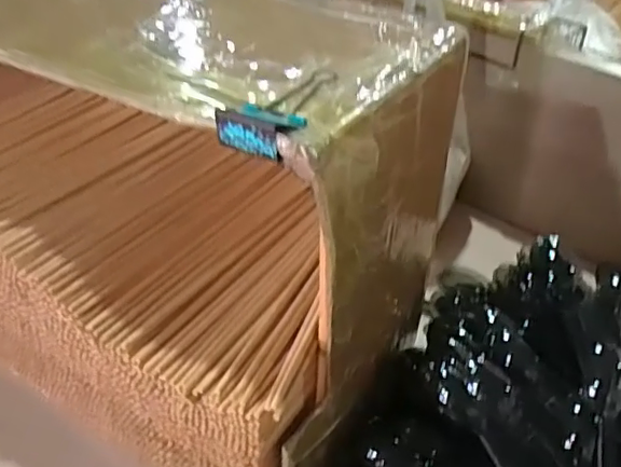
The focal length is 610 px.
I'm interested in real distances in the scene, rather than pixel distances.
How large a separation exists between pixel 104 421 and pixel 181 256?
155 millimetres

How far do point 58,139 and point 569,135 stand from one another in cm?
52.1

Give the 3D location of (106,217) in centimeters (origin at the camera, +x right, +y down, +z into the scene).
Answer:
(-16.0, -1.0, 48.4)

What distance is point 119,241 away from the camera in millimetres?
476

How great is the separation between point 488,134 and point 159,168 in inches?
14.65

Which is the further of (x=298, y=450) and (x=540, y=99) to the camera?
(x=540, y=99)

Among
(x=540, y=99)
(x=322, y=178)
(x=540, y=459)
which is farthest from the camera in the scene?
(x=540, y=99)

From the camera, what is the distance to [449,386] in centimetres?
45.7

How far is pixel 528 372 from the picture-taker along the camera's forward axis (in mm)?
467

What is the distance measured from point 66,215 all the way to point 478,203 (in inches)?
18.68

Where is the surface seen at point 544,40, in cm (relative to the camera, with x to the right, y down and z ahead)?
(22.2, -17.8, 61.6)

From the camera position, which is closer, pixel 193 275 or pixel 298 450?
pixel 298 450

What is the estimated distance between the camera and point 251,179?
0.543 metres

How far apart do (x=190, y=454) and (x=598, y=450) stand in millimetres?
297

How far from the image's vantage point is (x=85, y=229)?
469 mm

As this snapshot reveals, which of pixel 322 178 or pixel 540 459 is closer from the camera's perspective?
pixel 322 178

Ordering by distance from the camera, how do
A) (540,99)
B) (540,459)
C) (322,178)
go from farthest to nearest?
(540,99), (540,459), (322,178)

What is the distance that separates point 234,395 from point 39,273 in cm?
17.0

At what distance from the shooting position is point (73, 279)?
0.432 metres

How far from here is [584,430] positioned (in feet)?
1.433

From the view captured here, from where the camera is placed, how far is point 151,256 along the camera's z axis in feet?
1.563

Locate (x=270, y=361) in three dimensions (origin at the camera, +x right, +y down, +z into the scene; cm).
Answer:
(-2.6, 8.3, 38.2)

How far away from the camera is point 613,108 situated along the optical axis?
598 millimetres
